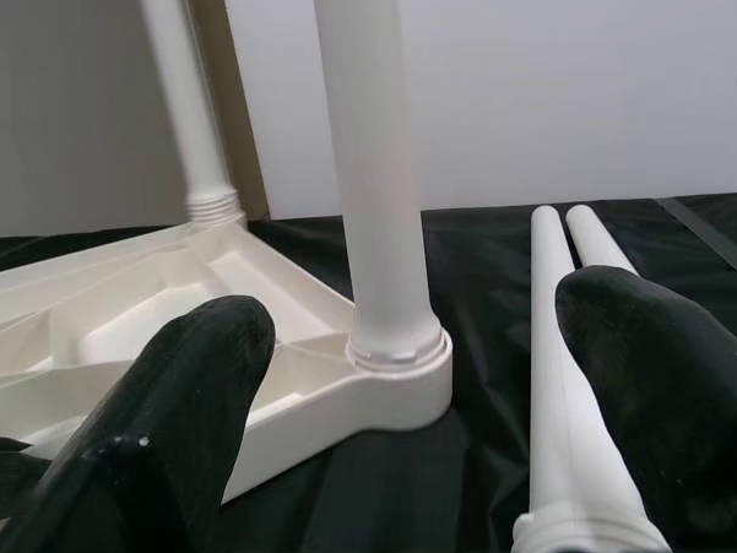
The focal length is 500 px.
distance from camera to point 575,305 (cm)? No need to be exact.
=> 9cm.
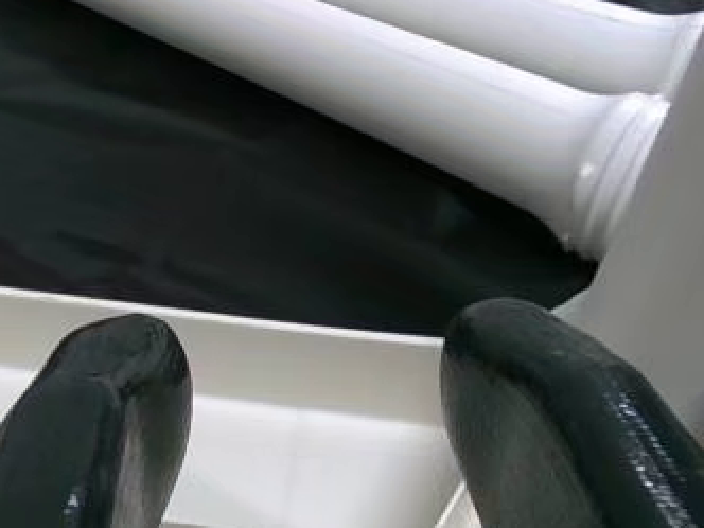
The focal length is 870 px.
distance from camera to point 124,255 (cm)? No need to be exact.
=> 32cm.
